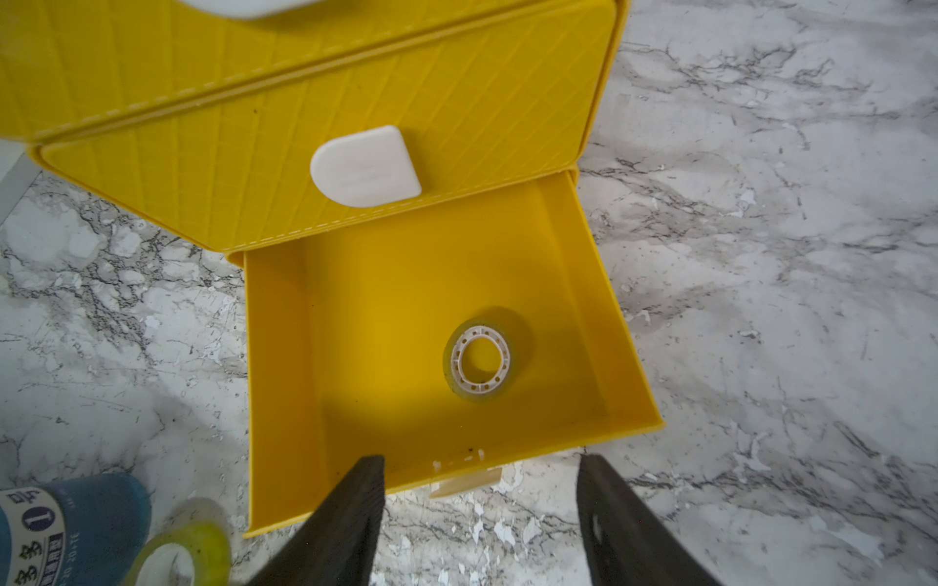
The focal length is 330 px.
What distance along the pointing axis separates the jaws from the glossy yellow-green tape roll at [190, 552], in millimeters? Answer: 39 millimeters
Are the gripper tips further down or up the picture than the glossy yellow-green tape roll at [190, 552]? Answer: up
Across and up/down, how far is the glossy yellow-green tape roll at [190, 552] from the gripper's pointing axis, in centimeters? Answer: left by 15.7 centimeters; down by 11.5 centimeters
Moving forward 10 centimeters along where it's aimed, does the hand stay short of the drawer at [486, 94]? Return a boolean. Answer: false
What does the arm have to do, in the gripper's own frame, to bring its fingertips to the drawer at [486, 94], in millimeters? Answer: right by 4 millimeters; up by 94 millimeters; forward by 66 millimeters
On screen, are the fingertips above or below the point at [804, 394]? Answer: below
